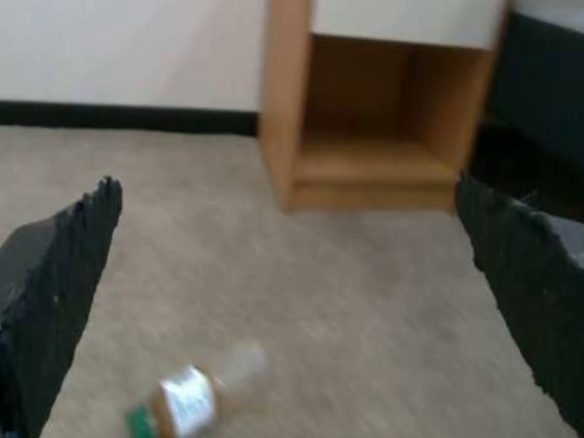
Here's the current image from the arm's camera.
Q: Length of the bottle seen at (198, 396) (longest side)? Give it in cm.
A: Approximately 19.1 cm.
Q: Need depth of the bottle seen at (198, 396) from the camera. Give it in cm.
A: Approximately 44.0 cm.
